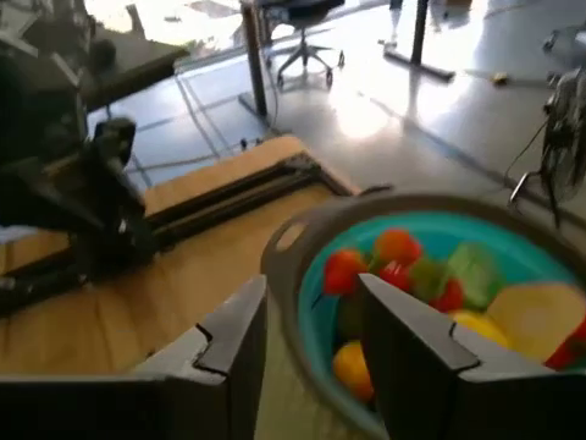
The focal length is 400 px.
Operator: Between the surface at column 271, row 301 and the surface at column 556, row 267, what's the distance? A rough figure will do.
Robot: 189 mm
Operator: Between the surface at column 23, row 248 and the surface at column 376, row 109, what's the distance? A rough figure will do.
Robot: 2488 mm
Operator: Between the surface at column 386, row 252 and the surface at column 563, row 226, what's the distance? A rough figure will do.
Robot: 1836 mm
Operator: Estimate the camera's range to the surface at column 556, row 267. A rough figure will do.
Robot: 264 mm
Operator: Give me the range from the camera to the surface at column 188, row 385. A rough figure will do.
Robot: 41 mm
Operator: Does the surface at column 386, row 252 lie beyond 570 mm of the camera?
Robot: No
